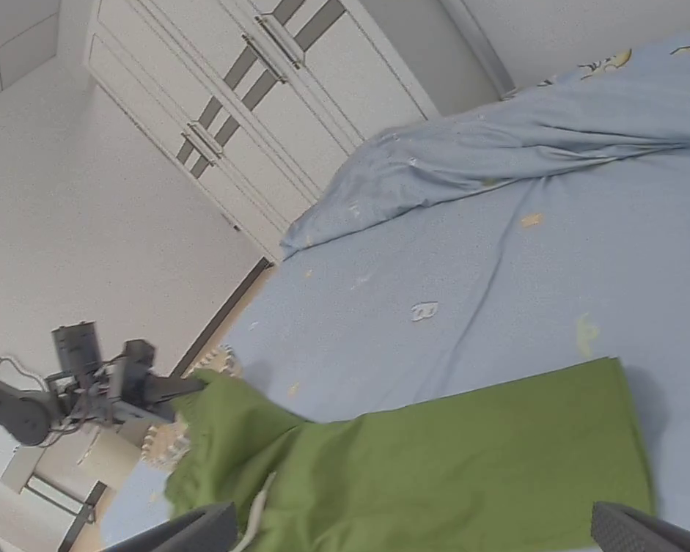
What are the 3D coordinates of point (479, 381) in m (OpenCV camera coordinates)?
(0.128, 0.101, 0.341)

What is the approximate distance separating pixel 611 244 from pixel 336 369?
1.292 ft

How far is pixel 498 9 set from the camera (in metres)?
1.24

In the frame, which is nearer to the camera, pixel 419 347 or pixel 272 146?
pixel 419 347

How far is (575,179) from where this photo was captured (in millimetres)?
480

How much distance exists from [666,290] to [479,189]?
1.409 ft

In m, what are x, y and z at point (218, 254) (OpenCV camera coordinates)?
(-1.237, -0.216, 3.693)

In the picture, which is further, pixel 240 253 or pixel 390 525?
pixel 240 253

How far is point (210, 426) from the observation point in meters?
0.36

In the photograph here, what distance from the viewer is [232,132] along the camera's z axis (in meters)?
1.76

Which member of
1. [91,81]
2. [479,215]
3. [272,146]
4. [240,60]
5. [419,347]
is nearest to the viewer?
[419,347]

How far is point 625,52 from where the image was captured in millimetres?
699

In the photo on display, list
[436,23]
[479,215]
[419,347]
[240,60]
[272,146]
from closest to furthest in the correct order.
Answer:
[419,347], [479,215], [436,23], [240,60], [272,146]

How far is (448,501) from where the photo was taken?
0.792ft

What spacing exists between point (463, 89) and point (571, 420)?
4.394ft

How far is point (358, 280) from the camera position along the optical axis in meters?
0.73

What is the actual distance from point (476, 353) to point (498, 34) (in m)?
1.48

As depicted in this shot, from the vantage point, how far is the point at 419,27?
1186 mm

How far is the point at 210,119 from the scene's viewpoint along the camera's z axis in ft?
5.80

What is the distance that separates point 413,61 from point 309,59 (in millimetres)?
380

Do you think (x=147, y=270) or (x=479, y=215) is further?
(x=147, y=270)

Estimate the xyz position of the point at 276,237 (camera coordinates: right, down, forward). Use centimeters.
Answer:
(-39.9, -22.2, 223.7)

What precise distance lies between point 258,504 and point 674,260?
1.482 feet
